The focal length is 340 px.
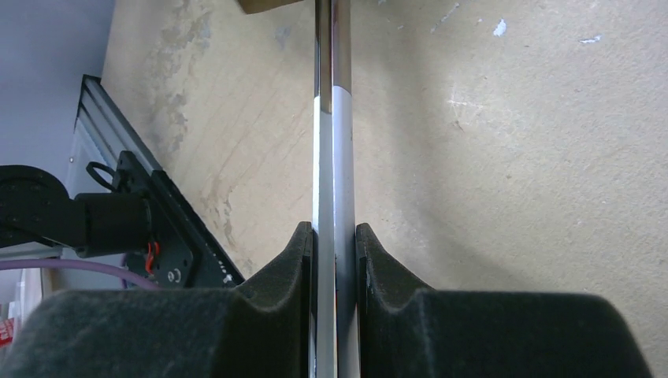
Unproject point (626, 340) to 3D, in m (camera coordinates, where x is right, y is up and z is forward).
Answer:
(0.027, -0.014, 0.032)

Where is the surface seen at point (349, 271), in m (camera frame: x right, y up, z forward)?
(0.003, -0.027, 0.119)

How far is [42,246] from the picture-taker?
1.006ft

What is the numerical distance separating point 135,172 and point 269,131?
21.7 cm

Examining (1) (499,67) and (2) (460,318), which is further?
(1) (499,67)

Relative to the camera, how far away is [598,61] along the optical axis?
0.133 metres

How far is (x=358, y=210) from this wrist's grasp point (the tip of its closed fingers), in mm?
58

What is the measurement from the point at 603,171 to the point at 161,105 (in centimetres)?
38.5

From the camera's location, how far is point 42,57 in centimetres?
45.7

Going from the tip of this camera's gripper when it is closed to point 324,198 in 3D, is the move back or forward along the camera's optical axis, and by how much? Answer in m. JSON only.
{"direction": "back", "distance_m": 0.018}

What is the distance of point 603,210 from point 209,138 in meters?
0.286

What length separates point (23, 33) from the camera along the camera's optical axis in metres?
0.430

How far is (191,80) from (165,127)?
0.067m

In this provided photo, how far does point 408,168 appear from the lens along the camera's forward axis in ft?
0.607

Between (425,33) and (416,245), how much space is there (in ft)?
0.367

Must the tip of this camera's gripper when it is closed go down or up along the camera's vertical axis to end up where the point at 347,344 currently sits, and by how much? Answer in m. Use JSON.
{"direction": "down", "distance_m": 0.033}

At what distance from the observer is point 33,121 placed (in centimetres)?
49.0

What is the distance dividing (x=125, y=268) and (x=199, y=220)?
0.487 feet

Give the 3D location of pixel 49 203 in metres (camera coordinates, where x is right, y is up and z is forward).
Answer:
(-0.240, -0.008, 0.276)

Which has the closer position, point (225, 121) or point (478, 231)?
point (478, 231)

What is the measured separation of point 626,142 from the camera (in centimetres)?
12.8

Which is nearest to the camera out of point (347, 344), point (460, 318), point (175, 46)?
point (460, 318)

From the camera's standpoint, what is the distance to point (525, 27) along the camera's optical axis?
0.149 meters

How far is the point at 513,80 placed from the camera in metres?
0.152

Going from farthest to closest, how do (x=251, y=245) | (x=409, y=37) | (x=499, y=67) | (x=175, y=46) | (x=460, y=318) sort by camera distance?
1. (x=175, y=46)
2. (x=251, y=245)
3. (x=409, y=37)
4. (x=499, y=67)
5. (x=460, y=318)

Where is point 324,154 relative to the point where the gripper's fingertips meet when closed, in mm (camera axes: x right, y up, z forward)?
(-5, 31, -12)

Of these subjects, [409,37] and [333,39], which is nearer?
[333,39]
